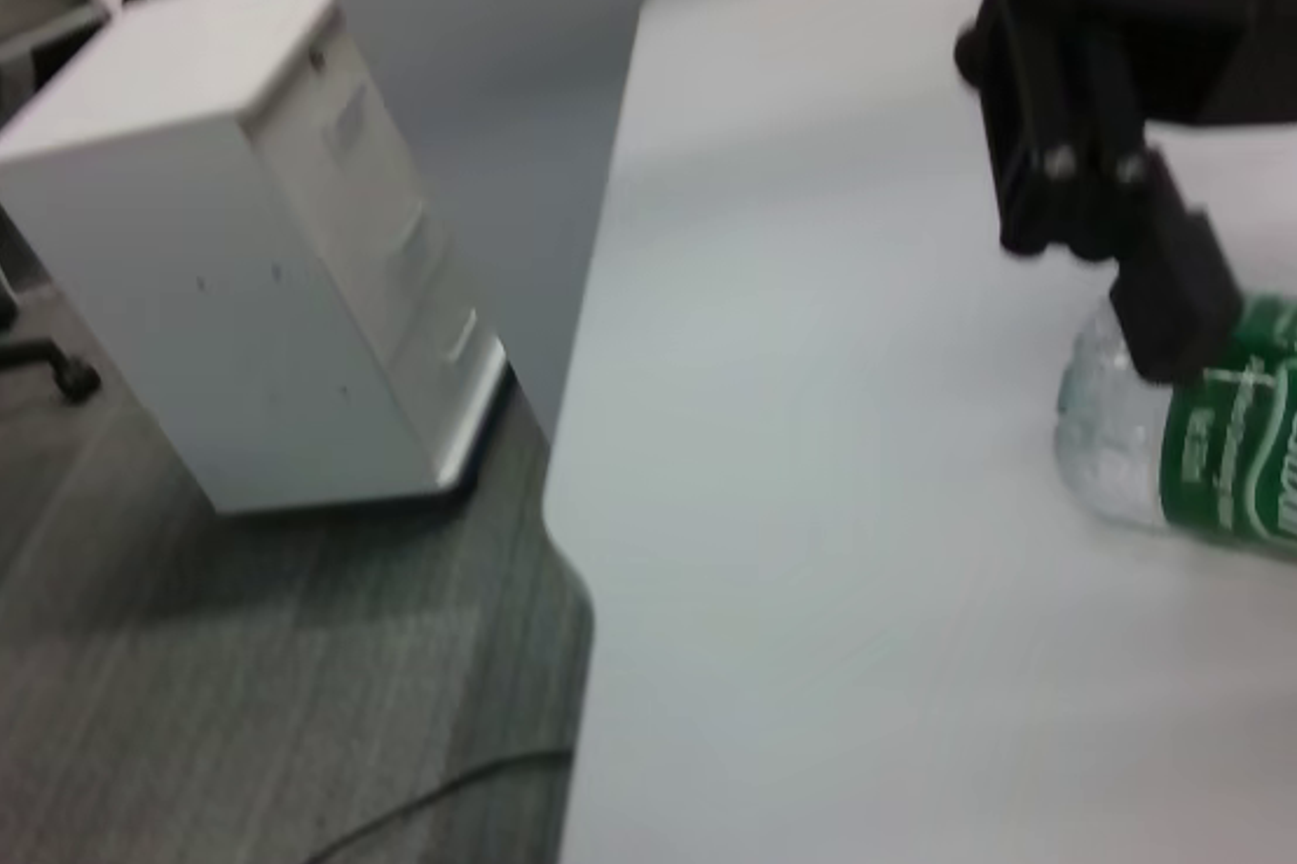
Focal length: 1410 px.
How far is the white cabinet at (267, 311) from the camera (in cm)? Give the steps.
True size ≈ 63.2 cm
Edges: (122, 14), (360, 502)
Apparent size = sqrt((360 - 122)^2 + (502 - 14)^2) = 543 px
Depth = focal length * true size / apparent size = 1410 * 63.2 / 543 = 164.1 cm
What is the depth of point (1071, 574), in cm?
36.3
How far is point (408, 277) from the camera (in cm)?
164.5
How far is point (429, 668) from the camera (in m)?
1.58
